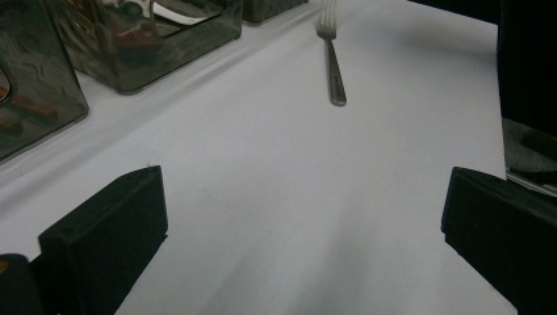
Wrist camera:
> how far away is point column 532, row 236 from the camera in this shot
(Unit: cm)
That's 6.2 centimeters.
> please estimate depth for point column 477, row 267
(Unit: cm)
It's roughly 7.6 centimeters from the lens.
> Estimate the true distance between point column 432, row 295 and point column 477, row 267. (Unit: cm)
roughly 7.4 centimeters
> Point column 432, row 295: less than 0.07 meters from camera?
no
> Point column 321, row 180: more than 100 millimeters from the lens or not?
yes
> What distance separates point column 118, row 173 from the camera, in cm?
I'd estimate 15.9 centimeters.
